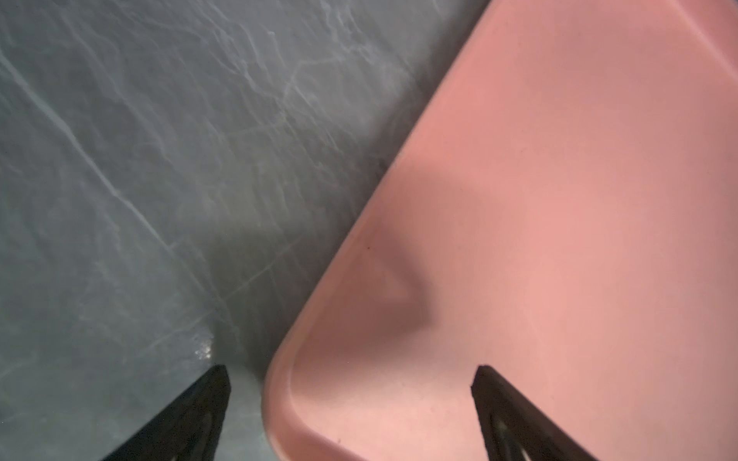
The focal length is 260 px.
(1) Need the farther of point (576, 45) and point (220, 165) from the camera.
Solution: point (576, 45)
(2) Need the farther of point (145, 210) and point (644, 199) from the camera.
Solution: point (644, 199)
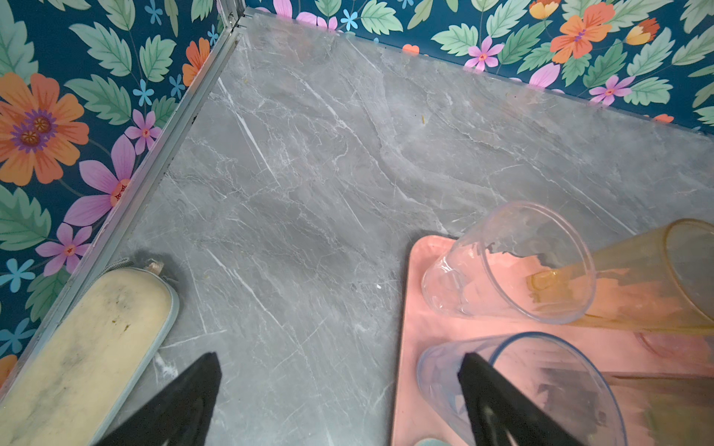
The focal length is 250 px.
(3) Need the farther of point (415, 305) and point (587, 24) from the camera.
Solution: point (587, 24)
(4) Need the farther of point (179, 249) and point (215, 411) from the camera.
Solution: point (179, 249)
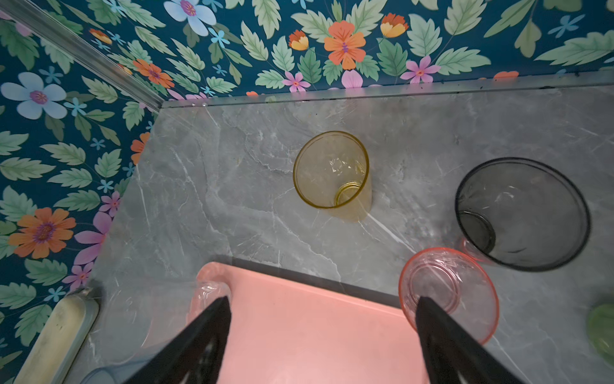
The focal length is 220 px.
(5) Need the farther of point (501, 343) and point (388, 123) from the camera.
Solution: point (388, 123)
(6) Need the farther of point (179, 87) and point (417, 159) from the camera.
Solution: point (179, 87)
